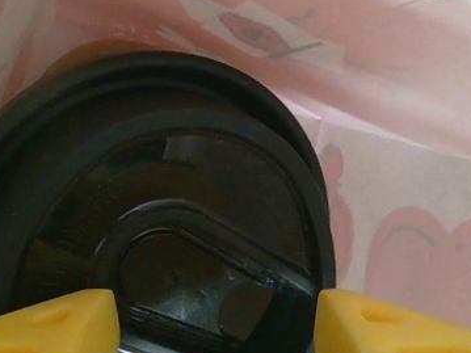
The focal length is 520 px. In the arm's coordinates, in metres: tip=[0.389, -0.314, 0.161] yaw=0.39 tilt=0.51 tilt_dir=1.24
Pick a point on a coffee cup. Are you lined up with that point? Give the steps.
Coffee cup: pixel (129, 226)
Going straight down, the gripper lands at: (189, 283)
Offset right in the image ≈ -0.013 m
Offset up in the image ≈ 0.014 m
Image right, in the arm's axes = (cos(yaw), sin(yaw)) = (cos(0.39), sin(0.39)) = (0.925, 0.380)
Image up, in the arm's axes = (-sin(yaw), cos(yaw)) = (-0.380, 0.925)
Move = offset right × image right + offset up × image up = -0.013 × (0.925, 0.380) + 0.014 × (-0.380, 0.925) = (-0.017, 0.008) m
New position = tip + move = (0.389, -0.314) + (-0.017, 0.008) = (0.372, -0.306) m
Distance to move = √((-0.017)² + 0.008²) = 0.019 m
Lined up (within 0.02 m)? 0.019 < 0.02, so yes
